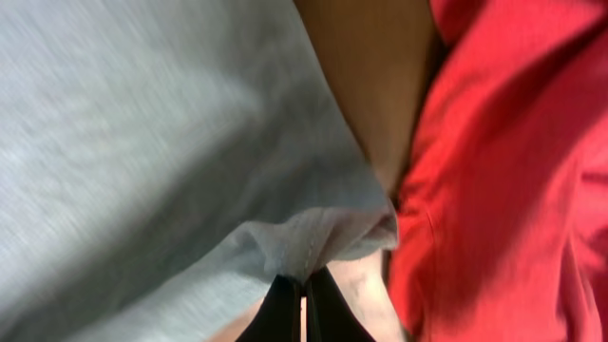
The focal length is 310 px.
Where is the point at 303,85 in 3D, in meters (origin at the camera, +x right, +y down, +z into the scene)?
(0.001, -0.045, 0.162)

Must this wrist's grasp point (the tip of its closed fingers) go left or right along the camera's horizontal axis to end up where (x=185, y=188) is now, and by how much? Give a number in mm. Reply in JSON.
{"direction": "left", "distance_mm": 65}

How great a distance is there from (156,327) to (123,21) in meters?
0.169

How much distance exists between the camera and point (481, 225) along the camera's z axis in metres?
0.155

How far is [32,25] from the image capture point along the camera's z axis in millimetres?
131

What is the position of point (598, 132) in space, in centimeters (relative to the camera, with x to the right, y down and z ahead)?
(12.7, -1.6, 13.1)

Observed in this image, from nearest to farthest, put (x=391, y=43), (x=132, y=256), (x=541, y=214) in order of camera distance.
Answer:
(x=541, y=214)
(x=391, y=43)
(x=132, y=256)

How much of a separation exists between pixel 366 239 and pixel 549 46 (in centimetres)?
13.3

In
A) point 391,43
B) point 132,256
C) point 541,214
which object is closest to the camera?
point 541,214

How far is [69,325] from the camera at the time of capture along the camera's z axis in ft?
0.592

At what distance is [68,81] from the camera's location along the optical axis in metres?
0.144

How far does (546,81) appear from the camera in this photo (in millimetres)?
150

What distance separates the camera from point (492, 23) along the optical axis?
135 millimetres

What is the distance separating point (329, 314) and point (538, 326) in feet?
0.495

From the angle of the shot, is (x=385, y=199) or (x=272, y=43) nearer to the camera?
(x=272, y=43)

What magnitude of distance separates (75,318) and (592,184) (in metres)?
0.305

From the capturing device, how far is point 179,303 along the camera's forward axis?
0.185 m

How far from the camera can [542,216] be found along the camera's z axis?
0.138 meters

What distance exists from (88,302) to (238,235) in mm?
101

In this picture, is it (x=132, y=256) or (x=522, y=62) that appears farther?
(x=132, y=256)

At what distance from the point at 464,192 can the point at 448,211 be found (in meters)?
0.013

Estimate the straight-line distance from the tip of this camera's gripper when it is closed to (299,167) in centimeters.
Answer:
8.2

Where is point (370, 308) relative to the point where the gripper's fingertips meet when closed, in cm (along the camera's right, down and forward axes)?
(4.5, 5.6, 10.6)

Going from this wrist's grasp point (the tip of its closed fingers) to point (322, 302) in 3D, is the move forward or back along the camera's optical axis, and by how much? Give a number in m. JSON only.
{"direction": "back", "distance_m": 0.029}

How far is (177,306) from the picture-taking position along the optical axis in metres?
0.185

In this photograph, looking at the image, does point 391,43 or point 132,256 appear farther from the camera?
point 132,256

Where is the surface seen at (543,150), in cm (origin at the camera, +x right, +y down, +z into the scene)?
(11.2, -0.9, 14.1)
